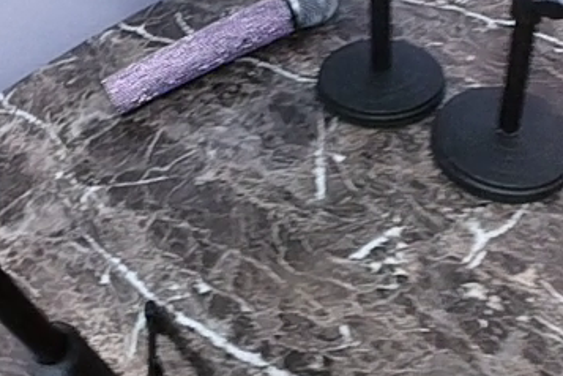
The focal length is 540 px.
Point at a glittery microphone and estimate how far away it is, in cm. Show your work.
Location: (309, 0)
Edge pixels: (213, 24), (230, 60)
Size in pixels = sqrt((230 - 213)^2 + (60 - 24)^2) = 40 px
Physical size: about 3.7 cm
Distance from the camera = focal length * physical size / size in pixels = 540 * 3.7 / 40 = 50.0 cm
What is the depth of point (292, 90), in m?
0.459
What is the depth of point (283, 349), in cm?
30.0
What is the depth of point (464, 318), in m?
0.304
